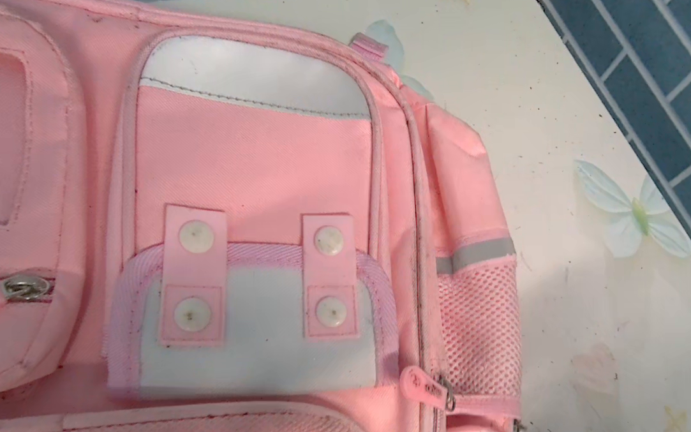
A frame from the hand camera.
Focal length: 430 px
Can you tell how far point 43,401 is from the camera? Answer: 16.4 centimeters.
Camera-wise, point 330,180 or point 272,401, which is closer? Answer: Point 272,401.
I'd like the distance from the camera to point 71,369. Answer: 17.0 centimeters.
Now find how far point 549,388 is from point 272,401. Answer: 18.1 centimeters.
